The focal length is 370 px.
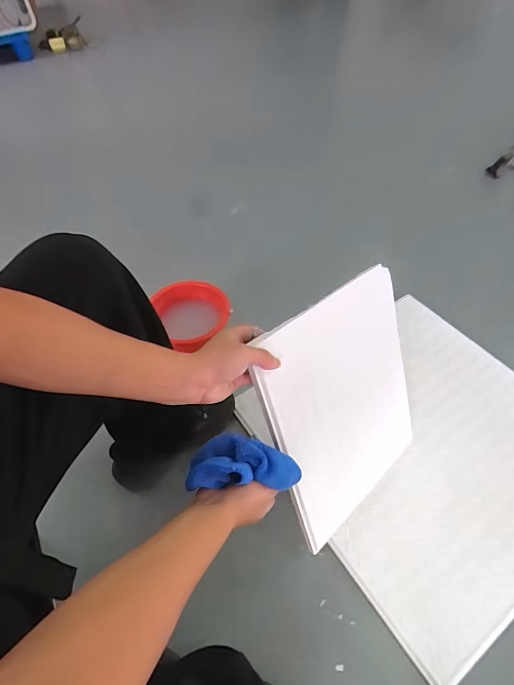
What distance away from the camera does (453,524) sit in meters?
0.673

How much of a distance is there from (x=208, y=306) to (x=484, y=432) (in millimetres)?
679

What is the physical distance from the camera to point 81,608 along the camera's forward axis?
28.6 cm

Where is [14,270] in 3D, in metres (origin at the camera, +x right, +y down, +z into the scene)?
(-0.290, -0.086, 0.446)

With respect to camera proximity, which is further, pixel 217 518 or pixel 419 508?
pixel 419 508

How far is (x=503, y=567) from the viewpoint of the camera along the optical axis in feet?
2.046

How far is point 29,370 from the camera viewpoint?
356mm

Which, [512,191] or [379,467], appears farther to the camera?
[512,191]

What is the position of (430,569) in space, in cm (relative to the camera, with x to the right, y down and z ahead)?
(29.5, 38.5, 63.4)

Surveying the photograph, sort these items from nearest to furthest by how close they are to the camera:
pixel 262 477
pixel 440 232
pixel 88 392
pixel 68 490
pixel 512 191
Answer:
pixel 88 392 < pixel 262 477 < pixel 68 490 < pixel 512 191 < pixel 440 232

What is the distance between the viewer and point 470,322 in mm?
2148

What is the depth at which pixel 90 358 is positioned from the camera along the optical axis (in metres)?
0.374

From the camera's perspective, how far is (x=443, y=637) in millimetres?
573

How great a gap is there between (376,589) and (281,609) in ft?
0.528

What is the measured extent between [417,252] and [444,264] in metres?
0.166

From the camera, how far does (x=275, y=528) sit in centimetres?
67.7

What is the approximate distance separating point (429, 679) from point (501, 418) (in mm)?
487

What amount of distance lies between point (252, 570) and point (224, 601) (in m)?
0.063

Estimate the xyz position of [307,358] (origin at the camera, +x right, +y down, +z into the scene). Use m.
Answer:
(0.073, 0.023, 0.537)

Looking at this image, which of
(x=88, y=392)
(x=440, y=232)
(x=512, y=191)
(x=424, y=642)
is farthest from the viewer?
(x=440, y=232)

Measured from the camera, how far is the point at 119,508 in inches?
27.64

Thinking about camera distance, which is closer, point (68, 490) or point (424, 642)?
point (424, 642)

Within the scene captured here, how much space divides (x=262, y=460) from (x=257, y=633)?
1.138 ft
